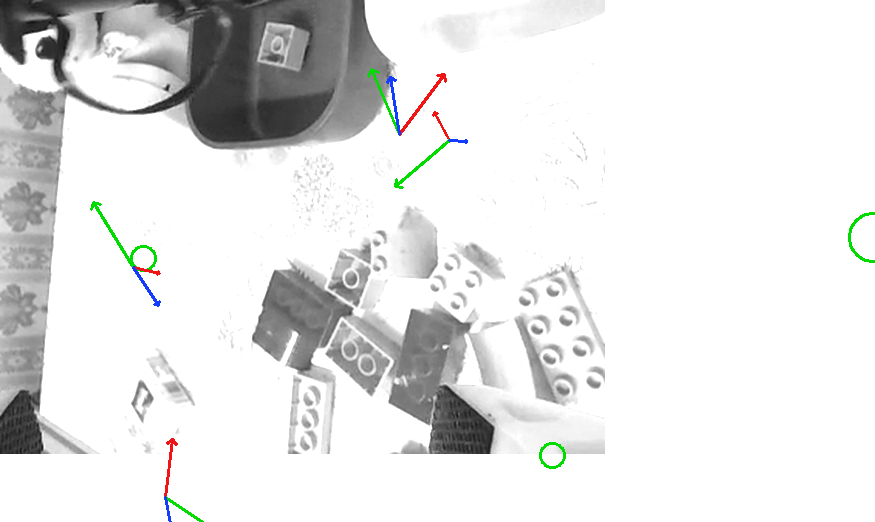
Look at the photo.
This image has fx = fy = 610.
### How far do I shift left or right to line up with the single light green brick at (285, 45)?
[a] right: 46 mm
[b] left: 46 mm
a

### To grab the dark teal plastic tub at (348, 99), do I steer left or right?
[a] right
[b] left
a

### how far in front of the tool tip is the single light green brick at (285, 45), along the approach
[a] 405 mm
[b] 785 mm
a

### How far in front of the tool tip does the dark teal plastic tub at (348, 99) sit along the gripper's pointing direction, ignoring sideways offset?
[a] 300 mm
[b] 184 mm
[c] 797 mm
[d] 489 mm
a

